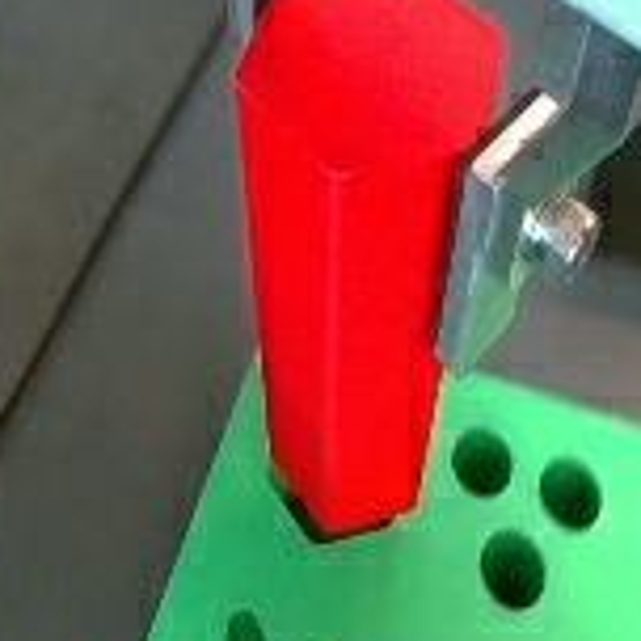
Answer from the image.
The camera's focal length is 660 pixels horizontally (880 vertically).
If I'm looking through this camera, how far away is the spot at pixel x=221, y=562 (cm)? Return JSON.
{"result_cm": 22.1}
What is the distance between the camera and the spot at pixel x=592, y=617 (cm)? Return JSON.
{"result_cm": 20.7}
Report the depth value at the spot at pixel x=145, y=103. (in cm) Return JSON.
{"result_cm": 39.9}
